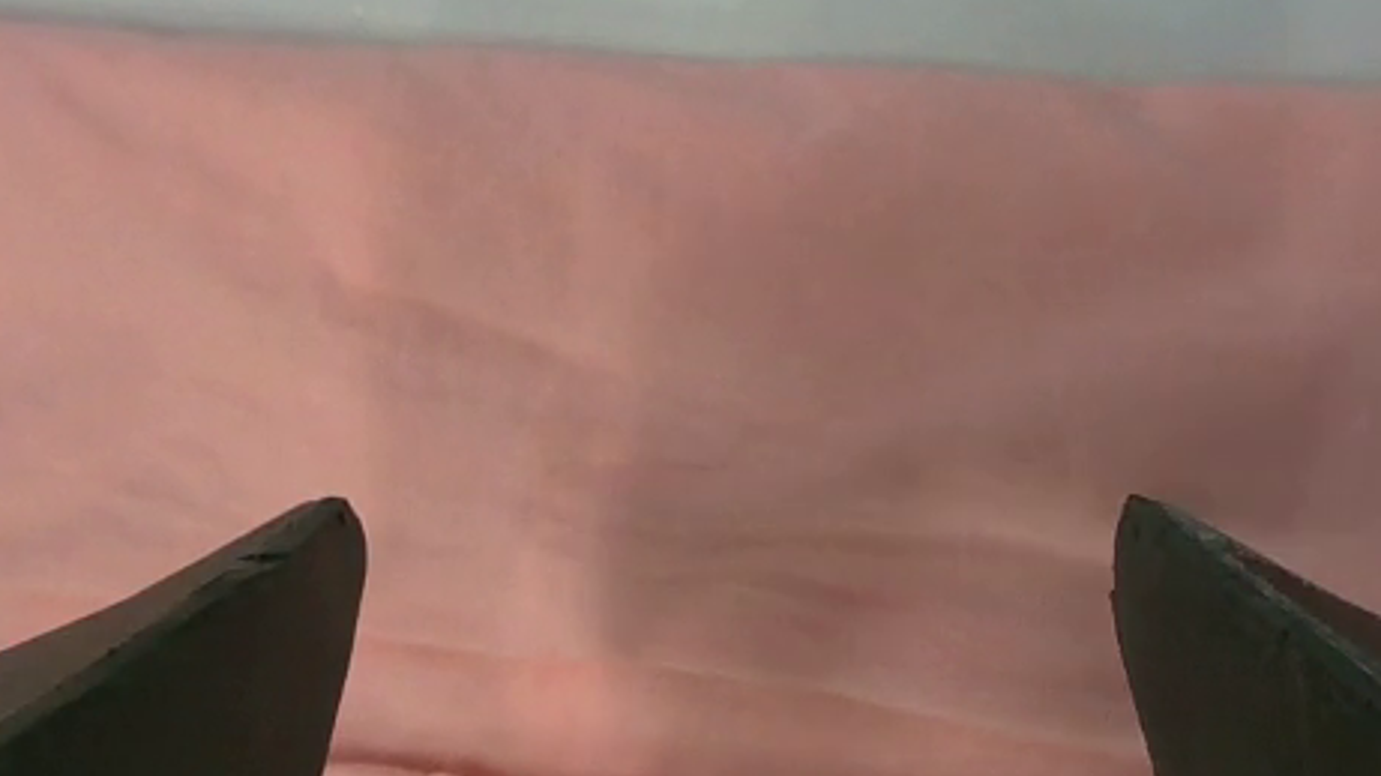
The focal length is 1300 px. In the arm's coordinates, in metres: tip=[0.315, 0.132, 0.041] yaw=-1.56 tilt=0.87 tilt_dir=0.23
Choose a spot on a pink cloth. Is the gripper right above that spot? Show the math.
Pink cloth: at (738, 352)
Spot straight below the gripper: (793, 493)
Error right in the image ≈ -0.008 m
Error up in the image ≈ 0.020 m
Image right, in the arm's axes = (cos(yaw), sin(yaw)) = (cos(-1.56), sin(-1.56)) = (0.011, -1.000)
Image up, in the arm's axes = (-sin(yaw), cos(yaw)) = (1.000, 0.011)
Move = error right × image right + error up × image up = -0.008 × (0.011, -1.000) + 0.020 × (1.000, 0.011) = (0.020, 0.008) m
New position = tip + move = (0.315, 0.132) + (0.020, 0.008) = (0.335, 0.140) m
Distance to move = √(0.020² + 0.008²) = 0.022 m
Lined up (within 0.02 m)? 0.022 ≥ 0.02, so no
